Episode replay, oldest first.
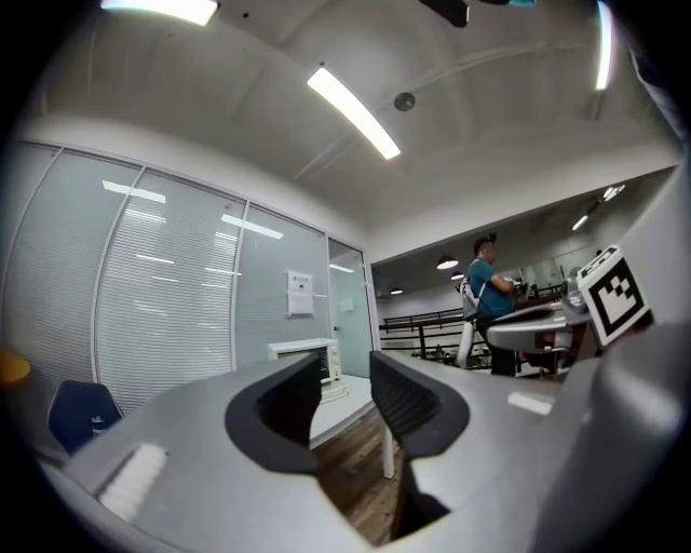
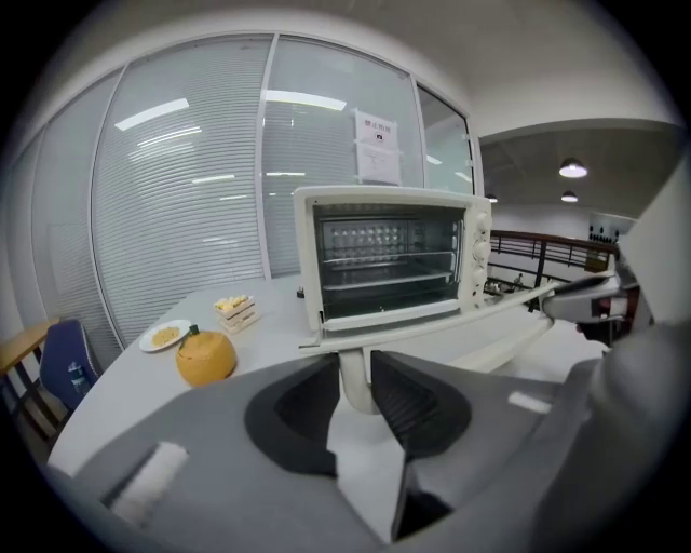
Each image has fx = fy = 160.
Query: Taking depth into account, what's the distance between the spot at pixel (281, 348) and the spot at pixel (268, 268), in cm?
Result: 56
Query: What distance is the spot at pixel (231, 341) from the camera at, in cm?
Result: 28
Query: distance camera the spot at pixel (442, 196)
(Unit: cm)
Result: 26
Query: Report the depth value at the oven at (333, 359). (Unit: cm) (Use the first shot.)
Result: 94
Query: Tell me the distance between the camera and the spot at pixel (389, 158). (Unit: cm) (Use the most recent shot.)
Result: 87
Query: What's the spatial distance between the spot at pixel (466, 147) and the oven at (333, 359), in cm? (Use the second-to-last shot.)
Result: 347
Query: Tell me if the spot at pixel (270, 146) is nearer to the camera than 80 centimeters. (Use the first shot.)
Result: No.
